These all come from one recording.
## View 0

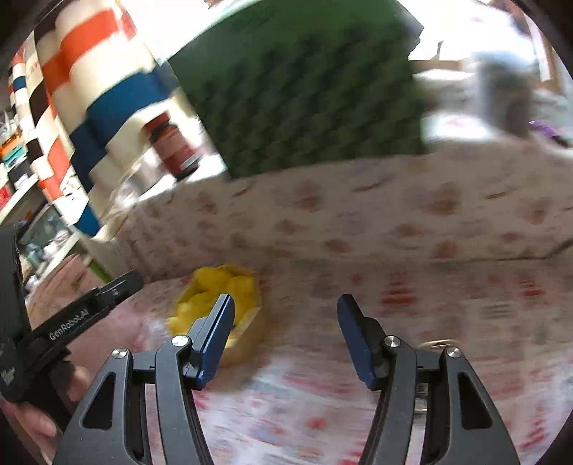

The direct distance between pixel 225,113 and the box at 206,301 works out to 23 cm.
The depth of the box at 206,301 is 27 cm.
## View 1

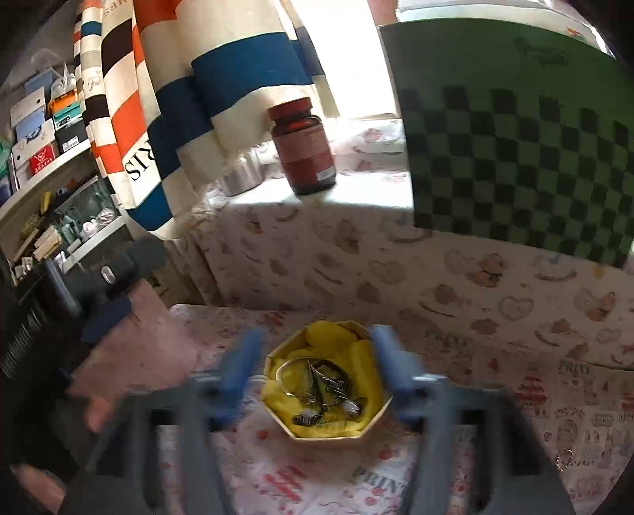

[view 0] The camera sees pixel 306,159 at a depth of 16 cm.
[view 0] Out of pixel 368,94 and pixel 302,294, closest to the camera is pixel 368,94.
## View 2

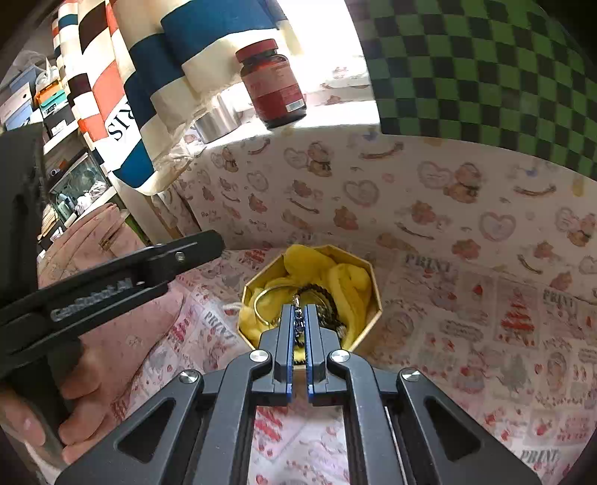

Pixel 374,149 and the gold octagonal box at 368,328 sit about 14 cm from each other.
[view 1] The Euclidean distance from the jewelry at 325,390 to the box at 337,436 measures 6 cm.
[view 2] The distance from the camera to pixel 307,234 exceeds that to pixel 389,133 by 18 cm.
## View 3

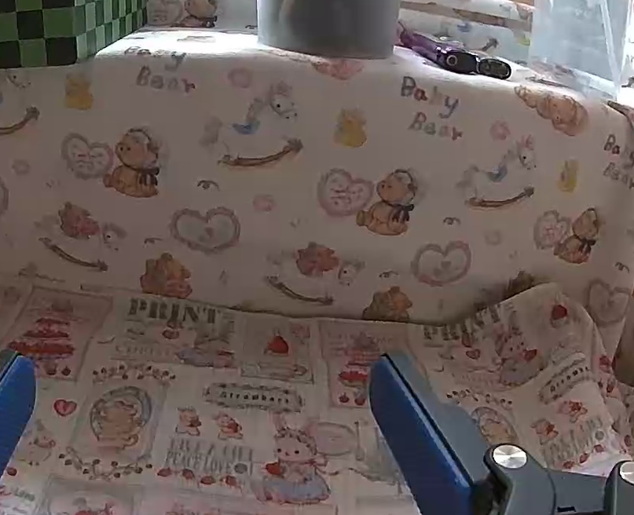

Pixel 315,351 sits 25 cm from the camera.
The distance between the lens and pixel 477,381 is 25 cm.
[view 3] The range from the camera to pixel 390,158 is 24 cm.
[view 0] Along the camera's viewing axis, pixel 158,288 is 39 cm out.
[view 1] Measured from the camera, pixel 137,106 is 22 cm away.
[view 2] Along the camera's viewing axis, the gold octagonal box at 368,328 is 15 cm out.
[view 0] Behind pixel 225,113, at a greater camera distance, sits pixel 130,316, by 16 cm.
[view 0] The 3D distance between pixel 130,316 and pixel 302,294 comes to 31 cm.
